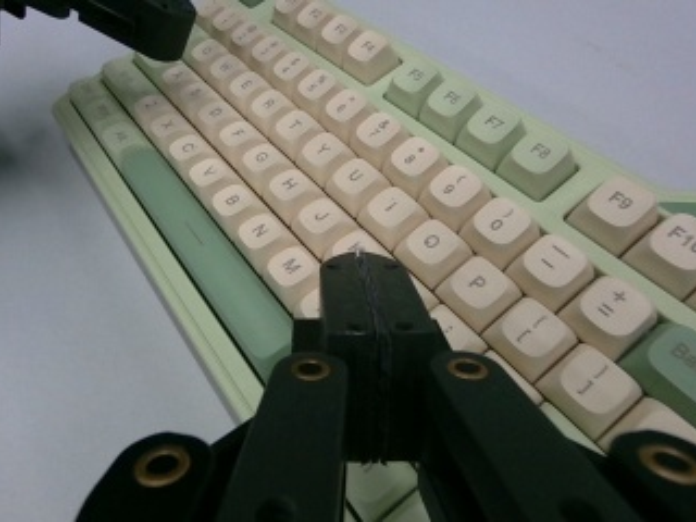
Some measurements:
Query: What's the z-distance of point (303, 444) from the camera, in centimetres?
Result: 5.3 centimetres.
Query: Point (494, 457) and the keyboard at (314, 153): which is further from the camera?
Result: The keyboard at (314, 153).
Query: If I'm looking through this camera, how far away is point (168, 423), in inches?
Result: 6.1 inches.
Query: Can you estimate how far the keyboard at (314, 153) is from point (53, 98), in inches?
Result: 7.8 inches.
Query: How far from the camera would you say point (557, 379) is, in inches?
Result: 4.8 inches.
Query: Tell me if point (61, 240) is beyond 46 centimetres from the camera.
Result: Nope.
